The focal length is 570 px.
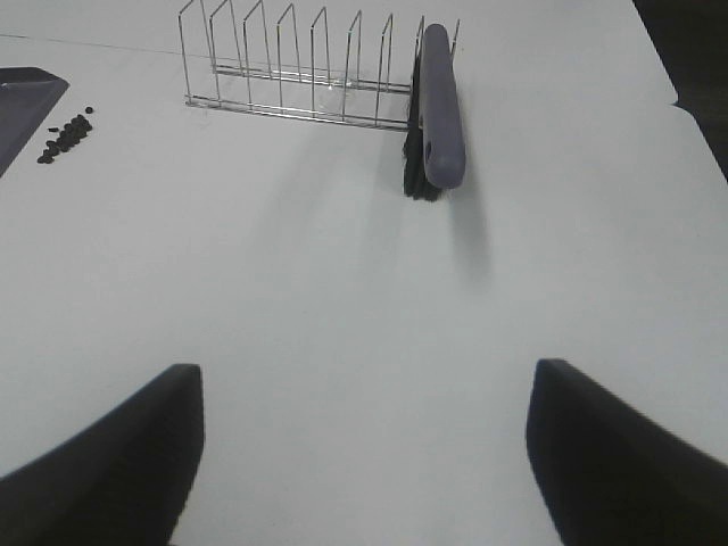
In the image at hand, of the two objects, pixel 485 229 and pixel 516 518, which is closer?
pixel 516 518

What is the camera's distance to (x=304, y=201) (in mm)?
557

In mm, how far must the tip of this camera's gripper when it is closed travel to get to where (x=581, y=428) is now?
44

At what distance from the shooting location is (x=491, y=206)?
1.839 feet

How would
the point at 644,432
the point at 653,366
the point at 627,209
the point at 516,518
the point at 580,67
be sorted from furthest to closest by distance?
the point at 580,67, the point at 627,209, the point at 653,366, the point at 516,518, the point at 644,432

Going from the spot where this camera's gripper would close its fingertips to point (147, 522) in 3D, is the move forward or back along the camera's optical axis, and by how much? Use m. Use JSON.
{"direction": "back", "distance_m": 0.029}

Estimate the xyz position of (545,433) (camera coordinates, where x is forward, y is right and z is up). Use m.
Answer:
(0.112, 0.035, -0.035)

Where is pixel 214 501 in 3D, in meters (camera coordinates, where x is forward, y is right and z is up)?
(0.353, -0.092, -0.152)

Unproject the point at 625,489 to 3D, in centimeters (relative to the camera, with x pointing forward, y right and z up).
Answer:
(8.3, 3.8, -3.4)

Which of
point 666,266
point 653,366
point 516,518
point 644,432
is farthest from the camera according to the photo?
point 666,266

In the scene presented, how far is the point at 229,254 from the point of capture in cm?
50.2

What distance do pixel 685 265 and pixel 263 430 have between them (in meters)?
0.390

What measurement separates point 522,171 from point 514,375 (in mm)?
257

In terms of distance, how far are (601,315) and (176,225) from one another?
378 mm

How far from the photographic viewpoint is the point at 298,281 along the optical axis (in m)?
0.483

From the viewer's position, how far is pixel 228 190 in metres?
0.564

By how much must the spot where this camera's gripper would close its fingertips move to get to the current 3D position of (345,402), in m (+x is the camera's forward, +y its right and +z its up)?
(0.284, -0.014, -0.074)

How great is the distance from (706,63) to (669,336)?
83.40 inches

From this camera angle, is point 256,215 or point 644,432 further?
point 256,215

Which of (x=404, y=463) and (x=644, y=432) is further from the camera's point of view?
(x=404, y=463)

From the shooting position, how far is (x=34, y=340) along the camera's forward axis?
1.412 ft

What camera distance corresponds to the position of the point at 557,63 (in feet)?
2.540

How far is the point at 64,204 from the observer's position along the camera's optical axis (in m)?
0.542

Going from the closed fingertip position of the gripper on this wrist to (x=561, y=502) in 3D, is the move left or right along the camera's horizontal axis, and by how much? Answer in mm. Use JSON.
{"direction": "right", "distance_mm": 36}

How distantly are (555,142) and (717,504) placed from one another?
61.8cm

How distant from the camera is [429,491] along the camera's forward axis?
362 millimetres

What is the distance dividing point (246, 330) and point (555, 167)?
37.1cm
